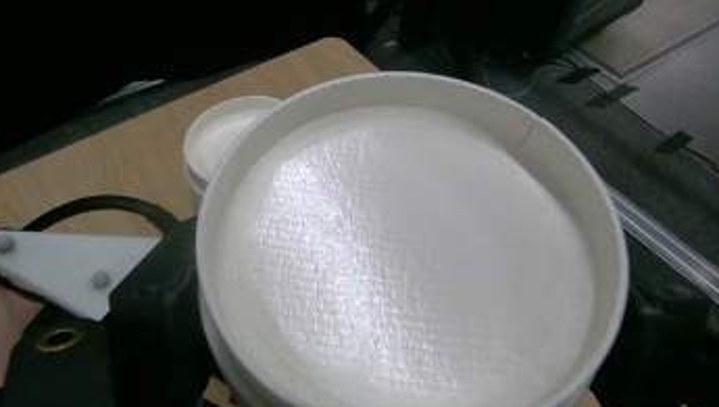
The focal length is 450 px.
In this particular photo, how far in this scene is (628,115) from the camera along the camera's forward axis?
1.532 meters

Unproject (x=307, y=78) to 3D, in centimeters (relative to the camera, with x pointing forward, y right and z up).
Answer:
(61.4, -7.1, 16.9)

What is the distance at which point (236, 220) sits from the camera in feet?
0.255

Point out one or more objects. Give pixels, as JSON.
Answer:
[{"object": "single upside-down cup", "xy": [224, 134]}]

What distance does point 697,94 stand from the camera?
5.264 feet

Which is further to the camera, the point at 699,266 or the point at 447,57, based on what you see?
the point at 447,57

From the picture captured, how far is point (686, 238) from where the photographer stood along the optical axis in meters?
1.248

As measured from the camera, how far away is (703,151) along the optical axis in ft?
4.753

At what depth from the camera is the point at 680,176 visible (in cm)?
138.3

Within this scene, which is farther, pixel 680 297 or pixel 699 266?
pixel 699 266

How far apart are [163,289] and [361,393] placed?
0.108 feet

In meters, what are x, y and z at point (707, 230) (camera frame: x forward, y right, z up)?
(1.266, 0.960, -0.075)

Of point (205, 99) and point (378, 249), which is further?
point (205, 99)

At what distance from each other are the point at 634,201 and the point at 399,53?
936 mm

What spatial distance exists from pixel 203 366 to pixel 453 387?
0.137 feet

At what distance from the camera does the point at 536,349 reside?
0.068 m

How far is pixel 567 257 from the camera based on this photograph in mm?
77

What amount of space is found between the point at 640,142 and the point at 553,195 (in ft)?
5.355
